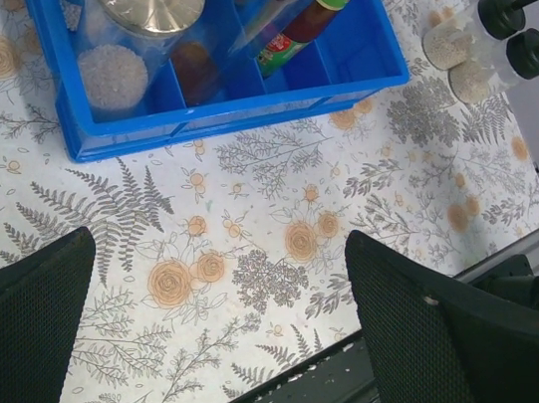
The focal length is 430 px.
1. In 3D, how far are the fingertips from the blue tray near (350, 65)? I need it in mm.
412 mm
